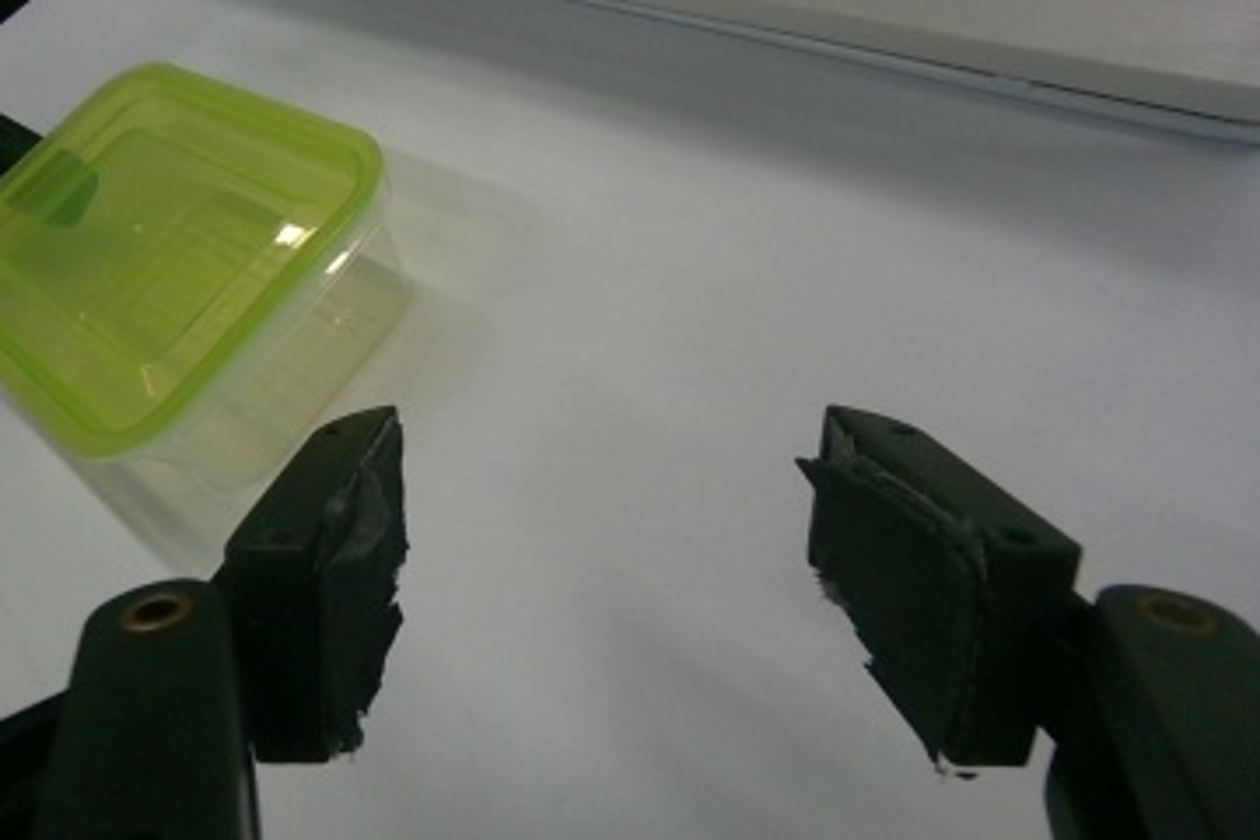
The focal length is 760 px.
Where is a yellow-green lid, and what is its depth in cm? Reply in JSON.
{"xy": [183, 204], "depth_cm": 23.0}
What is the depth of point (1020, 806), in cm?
13.5
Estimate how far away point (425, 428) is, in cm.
21.7
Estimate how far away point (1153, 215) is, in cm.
18.2
